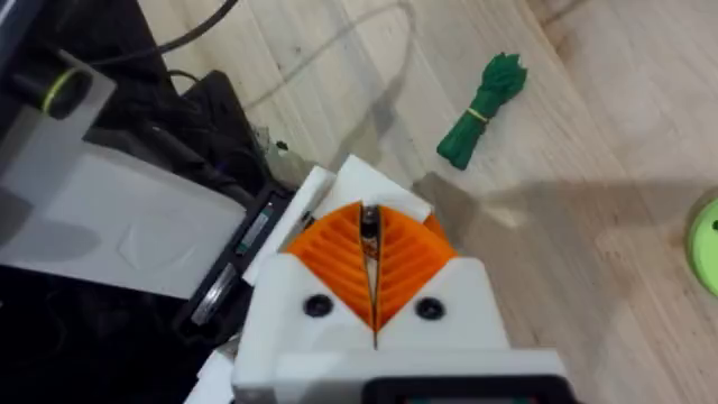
farthest of the point at column 147, row 143 and the dark green vegetable at column 482, row 109	The dark green vegetable at column 482, row 109.
depth at the point at column 315, row 135	0.414 m.
measured depth of the point at column 92, row 274	0.175 m.
point-to-point distance the dark green vegetable at column 482, row 109–the point at column 314, row 26	0.195 m.
farther object (the point at column 487, row 89 | the point at column 362, row 48)	The point at column 362, row 48.
